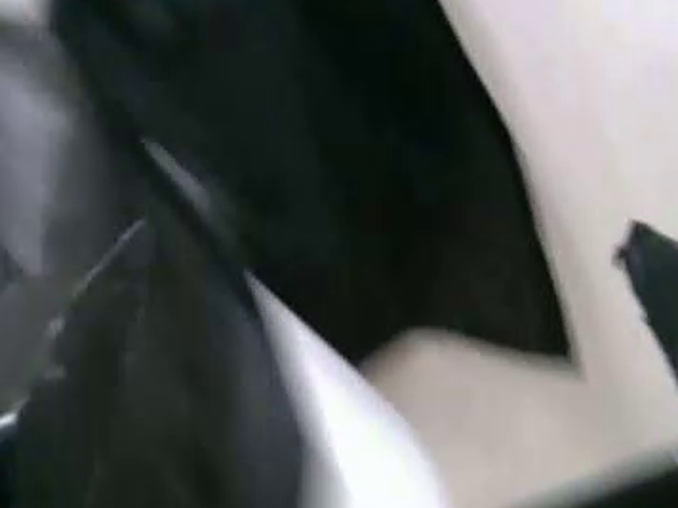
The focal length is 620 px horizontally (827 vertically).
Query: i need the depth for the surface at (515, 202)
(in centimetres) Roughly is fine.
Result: Approximately 34 centimetres.
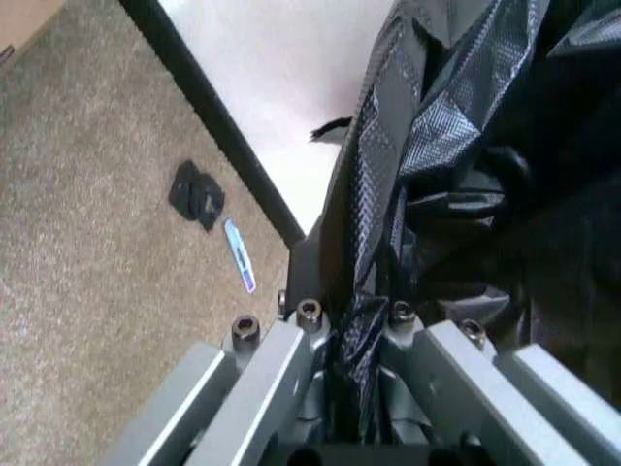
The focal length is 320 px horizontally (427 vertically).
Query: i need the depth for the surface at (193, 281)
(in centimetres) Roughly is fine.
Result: Approximately 47 centimetres.
